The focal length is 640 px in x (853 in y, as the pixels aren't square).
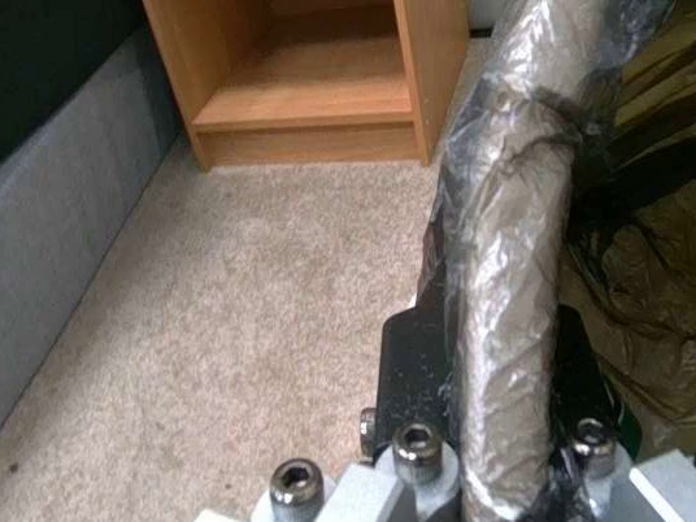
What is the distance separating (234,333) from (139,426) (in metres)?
0.14

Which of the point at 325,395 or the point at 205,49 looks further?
the point at 205,49

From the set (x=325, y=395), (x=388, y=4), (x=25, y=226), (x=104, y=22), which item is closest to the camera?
(x=325, y=395)

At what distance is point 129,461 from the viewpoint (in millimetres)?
748

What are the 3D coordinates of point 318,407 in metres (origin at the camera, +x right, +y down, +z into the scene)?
(-0.030, 0.123, 0.731)

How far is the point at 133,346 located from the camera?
34.00 inches

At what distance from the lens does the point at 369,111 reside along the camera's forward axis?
99.0 centimetres

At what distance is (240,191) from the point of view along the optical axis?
103.0 cm

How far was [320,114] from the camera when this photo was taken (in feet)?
3.35

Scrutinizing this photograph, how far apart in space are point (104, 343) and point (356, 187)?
15.06 inches

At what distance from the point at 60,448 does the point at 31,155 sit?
289 mm

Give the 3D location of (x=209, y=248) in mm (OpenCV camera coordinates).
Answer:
(-198, -15, 961)

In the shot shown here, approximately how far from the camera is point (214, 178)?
3.522 feet

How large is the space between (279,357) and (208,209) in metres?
0.30

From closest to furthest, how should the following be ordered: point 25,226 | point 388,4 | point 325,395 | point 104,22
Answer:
point 325,395 → point 25,226 → point 104,22 → point 388,4

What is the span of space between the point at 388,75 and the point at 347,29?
0.570 ft

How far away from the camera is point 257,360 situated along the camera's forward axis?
800 millimetres

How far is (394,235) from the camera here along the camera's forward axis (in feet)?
2.90

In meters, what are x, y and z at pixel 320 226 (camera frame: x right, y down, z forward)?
(-0.037, -0.038, 0.937)

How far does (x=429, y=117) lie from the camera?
3.154 feet

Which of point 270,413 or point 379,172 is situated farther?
point 379,172

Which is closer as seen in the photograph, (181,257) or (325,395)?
(325,395)

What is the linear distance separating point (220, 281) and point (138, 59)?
0.34m
